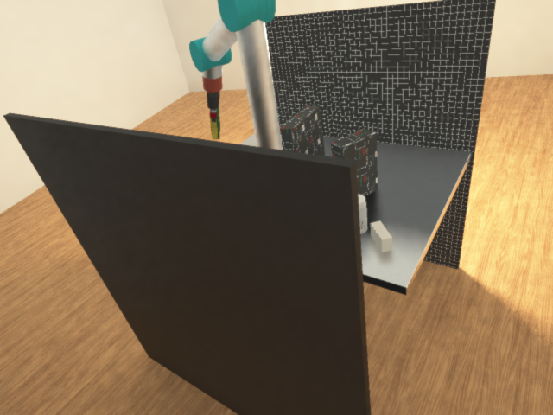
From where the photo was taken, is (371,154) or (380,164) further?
(380,164)

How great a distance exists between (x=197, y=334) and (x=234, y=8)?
929 mm

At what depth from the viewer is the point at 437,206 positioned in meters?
1.244

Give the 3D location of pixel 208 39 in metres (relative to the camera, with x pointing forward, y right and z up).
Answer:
(1.052, -0.191, 0.472)

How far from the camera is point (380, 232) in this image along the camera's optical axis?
3.644 ft

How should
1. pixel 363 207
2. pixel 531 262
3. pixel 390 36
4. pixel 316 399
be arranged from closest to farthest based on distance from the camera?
1. pixel 316 399
2. pixel 363 207
3. pixel 390 36
4. pixel 531 262

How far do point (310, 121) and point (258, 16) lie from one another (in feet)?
1.742

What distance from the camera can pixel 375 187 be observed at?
1.369 meters

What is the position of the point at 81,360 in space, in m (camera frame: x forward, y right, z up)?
(1.773, -0.923, -0.726)

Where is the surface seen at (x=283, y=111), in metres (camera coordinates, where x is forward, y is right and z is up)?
(1.896, 0.037, 0.483)

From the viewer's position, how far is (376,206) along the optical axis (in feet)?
4.271

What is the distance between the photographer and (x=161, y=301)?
1.207 metres

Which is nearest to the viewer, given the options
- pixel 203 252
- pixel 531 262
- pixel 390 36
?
pixel 203 252

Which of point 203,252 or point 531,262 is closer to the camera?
point 203,252

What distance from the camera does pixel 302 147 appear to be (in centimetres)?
132.2

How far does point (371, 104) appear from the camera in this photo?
1.611 meters

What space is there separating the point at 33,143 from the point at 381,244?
1042 mm

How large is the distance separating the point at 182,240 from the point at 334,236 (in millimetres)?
434

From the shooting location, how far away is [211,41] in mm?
1037

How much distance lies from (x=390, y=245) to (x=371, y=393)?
673 mm

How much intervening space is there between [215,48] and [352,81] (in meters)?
0.745

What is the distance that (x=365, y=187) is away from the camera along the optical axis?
134.1 cm

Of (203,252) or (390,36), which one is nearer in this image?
(203,252)
